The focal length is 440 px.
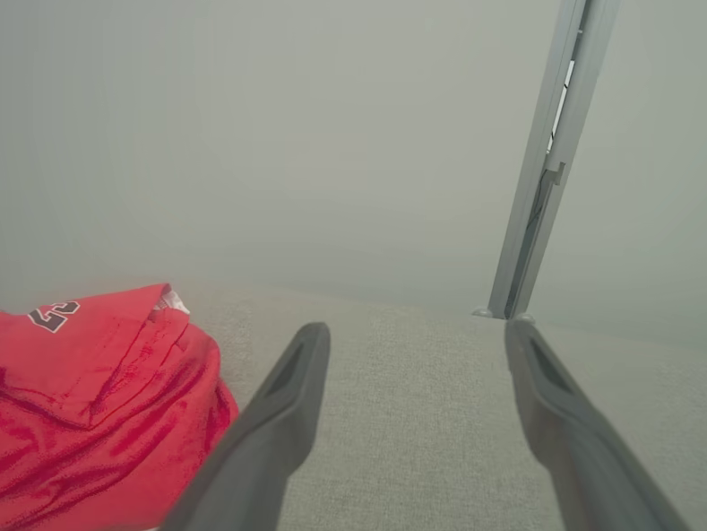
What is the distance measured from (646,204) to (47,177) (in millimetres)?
950

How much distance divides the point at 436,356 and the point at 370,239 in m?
0.385

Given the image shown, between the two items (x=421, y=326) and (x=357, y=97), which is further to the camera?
(x=357, y=97)

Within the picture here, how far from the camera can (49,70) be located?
710 mm

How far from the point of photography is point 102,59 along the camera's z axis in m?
0.691

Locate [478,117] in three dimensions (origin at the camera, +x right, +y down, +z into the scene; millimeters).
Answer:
(180, -213, 634)

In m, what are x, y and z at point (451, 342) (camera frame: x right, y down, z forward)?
(0.088, 0.070, 0.396)

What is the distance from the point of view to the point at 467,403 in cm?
31.1

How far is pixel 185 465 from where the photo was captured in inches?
8.89

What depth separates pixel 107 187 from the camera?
76.9 centimetres

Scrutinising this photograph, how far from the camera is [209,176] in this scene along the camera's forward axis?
28.96 inches

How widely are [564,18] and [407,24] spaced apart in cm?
21.3

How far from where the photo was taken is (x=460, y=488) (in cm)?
24.2

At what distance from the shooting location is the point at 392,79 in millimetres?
635

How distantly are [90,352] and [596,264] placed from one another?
0.686m

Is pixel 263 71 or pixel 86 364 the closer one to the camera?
pixel 86 364

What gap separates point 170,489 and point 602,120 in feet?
2.211

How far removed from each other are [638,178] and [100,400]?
2.322 feet

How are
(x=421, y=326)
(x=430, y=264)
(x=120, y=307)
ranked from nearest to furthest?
(x=120, y=307) → (x=421, y=326) → (x=430, y=264)

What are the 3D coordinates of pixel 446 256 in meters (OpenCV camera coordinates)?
(0.153, -0.012, 0.724)

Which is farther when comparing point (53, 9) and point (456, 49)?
point (53, 9)

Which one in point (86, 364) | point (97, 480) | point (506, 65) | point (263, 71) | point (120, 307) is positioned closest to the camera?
point (97, 480)

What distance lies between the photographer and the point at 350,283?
2.527ft
